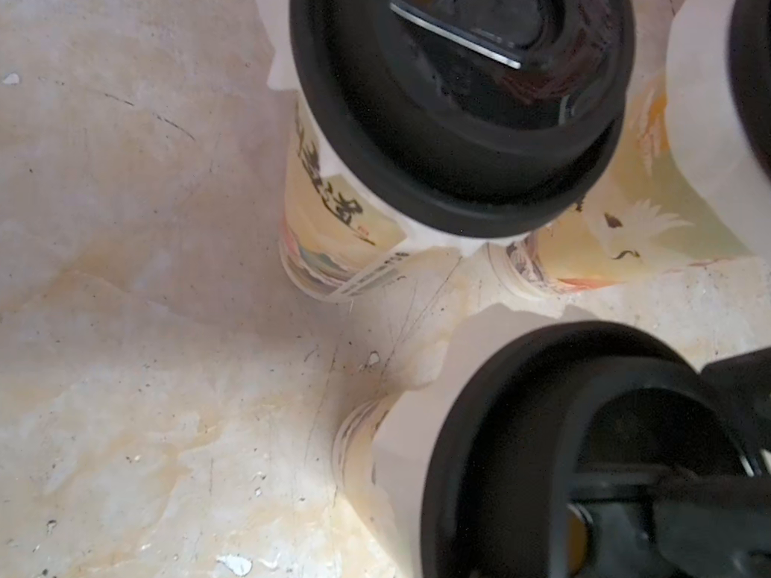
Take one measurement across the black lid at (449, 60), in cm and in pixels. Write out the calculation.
Actual size ≈ 7.7 cm
Edges: (295, 60), (631, 60)
Size in the image = 631 − 295 = 336 px
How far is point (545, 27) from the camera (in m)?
0.114
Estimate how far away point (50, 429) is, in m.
0.231
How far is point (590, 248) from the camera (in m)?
0.229
